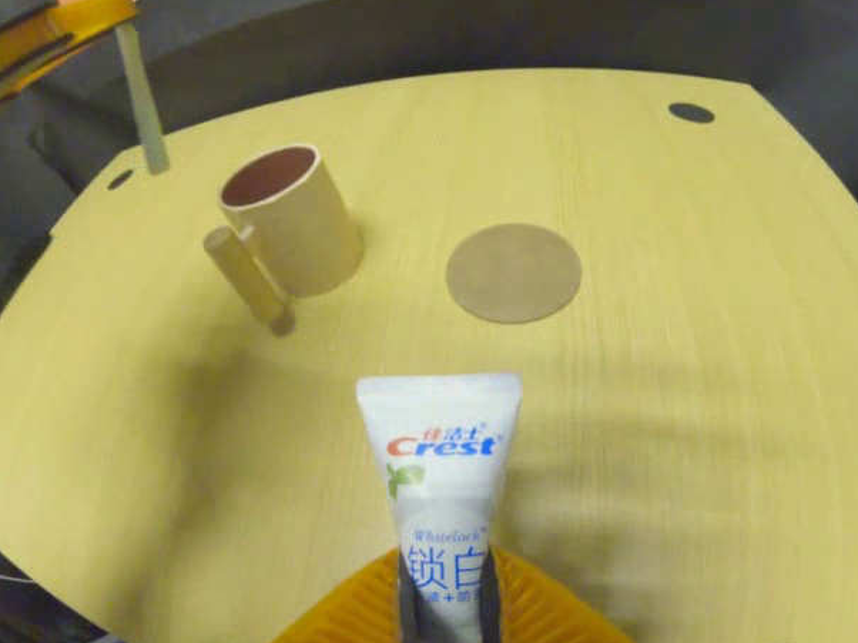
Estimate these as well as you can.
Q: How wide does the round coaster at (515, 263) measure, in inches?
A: Maybe 3.5 in.
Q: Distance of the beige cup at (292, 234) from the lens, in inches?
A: Looks like 9.9 in.
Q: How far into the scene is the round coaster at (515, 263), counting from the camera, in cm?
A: It's roughly 29.1 cm from the lens.
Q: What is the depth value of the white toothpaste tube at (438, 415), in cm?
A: The white toothpaste tube at (438, 415) sits about 12.9 cm away.
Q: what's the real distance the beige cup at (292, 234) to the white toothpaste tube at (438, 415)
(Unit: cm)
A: Estimated: 18.5 cm.
